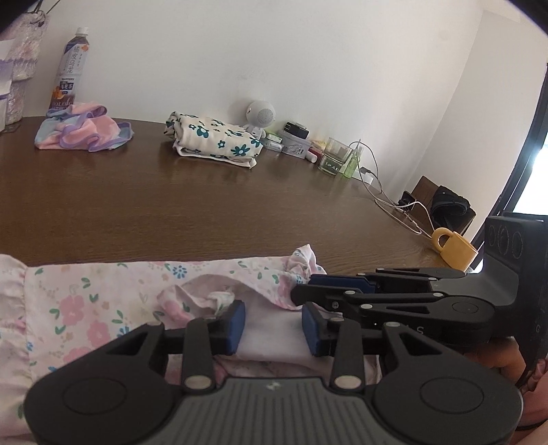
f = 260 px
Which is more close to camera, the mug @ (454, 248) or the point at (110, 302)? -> The point at (110, 302)
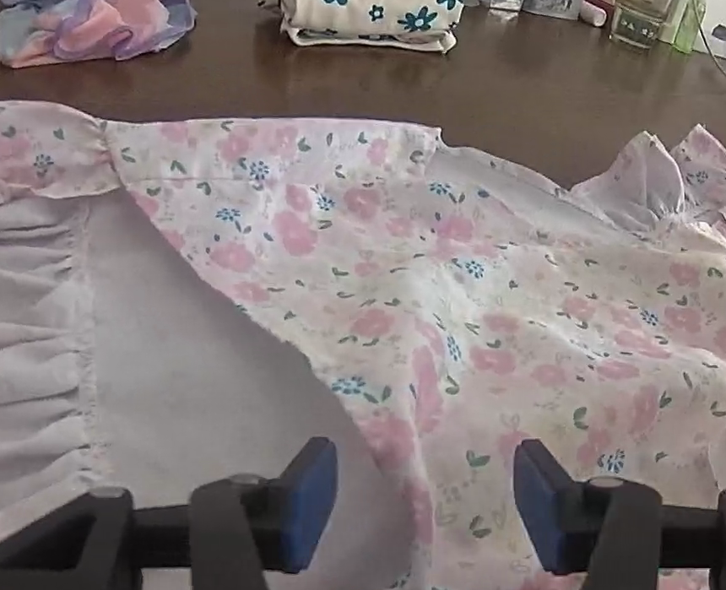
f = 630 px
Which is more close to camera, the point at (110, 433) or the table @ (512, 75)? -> The point at (110, 433)
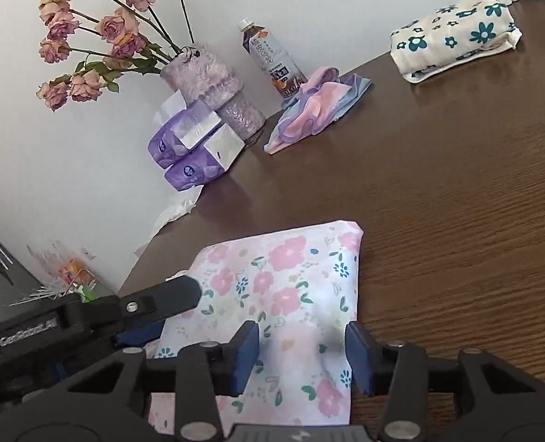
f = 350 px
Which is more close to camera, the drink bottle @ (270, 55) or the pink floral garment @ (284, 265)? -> The pink floral garment
